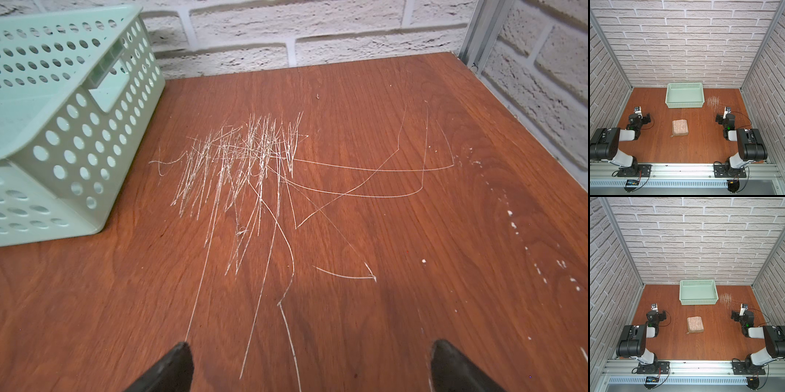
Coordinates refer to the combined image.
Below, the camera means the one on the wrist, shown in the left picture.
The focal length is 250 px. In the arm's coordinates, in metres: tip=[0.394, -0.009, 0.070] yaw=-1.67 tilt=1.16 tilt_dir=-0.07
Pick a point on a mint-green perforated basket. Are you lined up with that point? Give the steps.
Mint-green perforated basket: pixel (70, 152)
Going straight down, the gripper lands at: (324, 383)
Gap right in the image ≈ -0.185 m
Gap up in the image ≈ 0.127 m
Image right, in the arm's axes = (cos(yaw), sin(yaw)) = (cos(-1.67), sin(-1.67)) = (-0.099, -0.995)
Image up, in the arm's axes = (-sin(yaw), cos(yaw)) = (0.995, -0.099)
Move = gap right × image right + gap up × image up = -0.185 × (-0.099, -0.995) + 0.127 × (0.995, -0.099) = (0.145, 0.172) m
Target = tip + move = (0.394, -0.009) + (0.145, 0.172) = (0.539, 0.163) m
Length of the move = √(0.145² + 0.172²) = 0.225 m
Lined up (within 0.02 m)? 0.225 ≥ 0.02, so no
